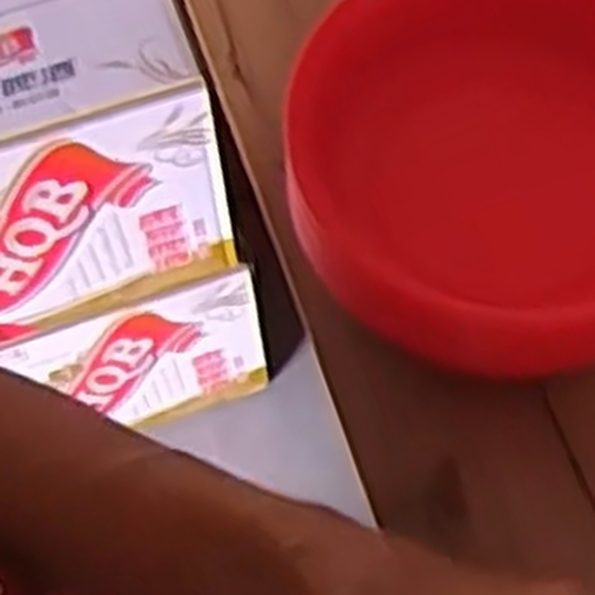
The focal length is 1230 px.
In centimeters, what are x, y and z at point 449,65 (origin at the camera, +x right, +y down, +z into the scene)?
(6.3, -9.6, 50.7)

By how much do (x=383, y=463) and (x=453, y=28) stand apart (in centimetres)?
17.8

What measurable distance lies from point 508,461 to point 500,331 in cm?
8.6

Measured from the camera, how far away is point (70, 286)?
3.579 feet

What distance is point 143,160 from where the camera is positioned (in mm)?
959

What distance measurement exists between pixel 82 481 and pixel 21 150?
561 millimetres

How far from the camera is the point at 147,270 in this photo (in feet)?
3.65

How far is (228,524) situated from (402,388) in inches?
6.40

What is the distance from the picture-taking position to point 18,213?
0.96m

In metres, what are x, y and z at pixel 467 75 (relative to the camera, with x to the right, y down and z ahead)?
(0.070, -0.092, 0.509)

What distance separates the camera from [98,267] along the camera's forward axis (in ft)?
3.56

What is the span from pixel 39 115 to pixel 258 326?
43.4 cm

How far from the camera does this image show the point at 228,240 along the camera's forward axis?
110.8 cm

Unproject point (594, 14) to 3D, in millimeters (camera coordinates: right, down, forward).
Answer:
(118, -113, 488)

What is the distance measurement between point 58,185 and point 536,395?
0.54m

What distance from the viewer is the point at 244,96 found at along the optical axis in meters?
0.57

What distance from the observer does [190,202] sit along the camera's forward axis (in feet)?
3.38

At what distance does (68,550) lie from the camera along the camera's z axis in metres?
0.39
